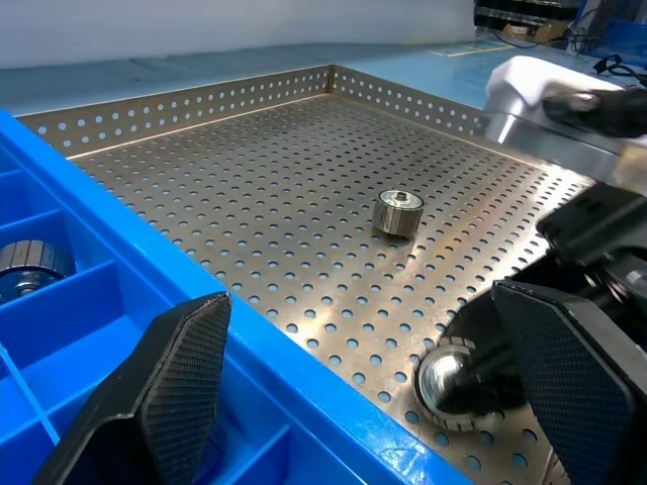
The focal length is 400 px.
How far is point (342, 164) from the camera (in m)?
0.406
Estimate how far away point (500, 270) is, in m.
0.294
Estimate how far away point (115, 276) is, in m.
0.187
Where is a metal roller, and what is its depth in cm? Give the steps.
Position in the image: (398, 207)
Opposite edges: (374, 207), (420, 218)
Size in the image = sqrt((420 - 374)^2 + (218 - 207)^2) = 47 px
Physical size ≈ 3.6 cm
Depth = focal length * physical size / size in the image = 400 * 3.6 / 47 = 30.6 cm
